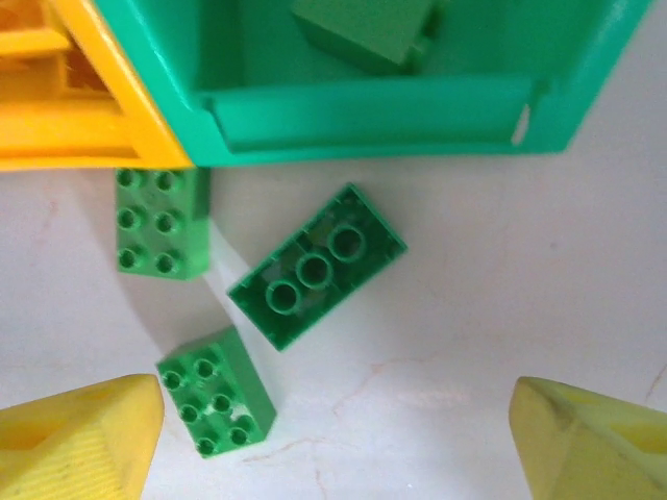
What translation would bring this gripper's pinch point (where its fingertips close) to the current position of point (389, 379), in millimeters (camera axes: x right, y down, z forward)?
(24, 23, 84)

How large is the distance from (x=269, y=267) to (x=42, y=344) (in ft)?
0.44

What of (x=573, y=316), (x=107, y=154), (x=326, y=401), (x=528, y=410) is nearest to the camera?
(x=528, y=410)

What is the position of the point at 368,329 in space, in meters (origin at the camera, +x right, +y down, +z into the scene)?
(0.016, 0.034, 0.175)

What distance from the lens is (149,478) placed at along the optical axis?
20.8 cm

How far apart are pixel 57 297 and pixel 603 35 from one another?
0.23m

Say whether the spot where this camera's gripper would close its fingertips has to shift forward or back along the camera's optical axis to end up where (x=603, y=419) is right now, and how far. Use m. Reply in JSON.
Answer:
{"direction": "back", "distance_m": 0.023}

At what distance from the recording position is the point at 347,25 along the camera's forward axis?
0.12 meters

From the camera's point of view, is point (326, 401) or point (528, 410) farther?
point (326, 401)

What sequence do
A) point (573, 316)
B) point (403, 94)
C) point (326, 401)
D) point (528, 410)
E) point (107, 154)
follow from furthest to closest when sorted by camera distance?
point (326, 401), point (573, 316), point (107, 154), point (403, 94), point (528, 410)

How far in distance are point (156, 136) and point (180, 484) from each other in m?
0.17

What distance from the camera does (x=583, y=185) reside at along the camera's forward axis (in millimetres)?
152

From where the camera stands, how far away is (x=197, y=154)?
0.13 meters

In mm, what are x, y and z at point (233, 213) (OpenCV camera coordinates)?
(-41, -16, 174)

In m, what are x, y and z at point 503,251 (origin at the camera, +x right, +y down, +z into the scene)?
(0.068, 0.001, 0.161)

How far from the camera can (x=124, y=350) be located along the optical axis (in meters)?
0.20

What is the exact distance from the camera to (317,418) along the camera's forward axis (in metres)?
0.19

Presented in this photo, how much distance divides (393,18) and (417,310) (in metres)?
0.11

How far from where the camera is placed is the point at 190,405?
16.8 centimetres

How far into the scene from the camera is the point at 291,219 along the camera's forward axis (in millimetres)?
171

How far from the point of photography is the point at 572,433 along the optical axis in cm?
7.2

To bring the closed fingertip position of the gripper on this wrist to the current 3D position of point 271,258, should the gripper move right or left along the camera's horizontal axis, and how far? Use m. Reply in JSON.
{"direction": "left", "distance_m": 0.024}

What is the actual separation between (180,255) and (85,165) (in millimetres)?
46

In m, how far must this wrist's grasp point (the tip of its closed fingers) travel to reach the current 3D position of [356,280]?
0.06

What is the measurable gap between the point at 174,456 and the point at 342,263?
0.455 ft

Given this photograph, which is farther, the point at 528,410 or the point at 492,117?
the point at 492,117
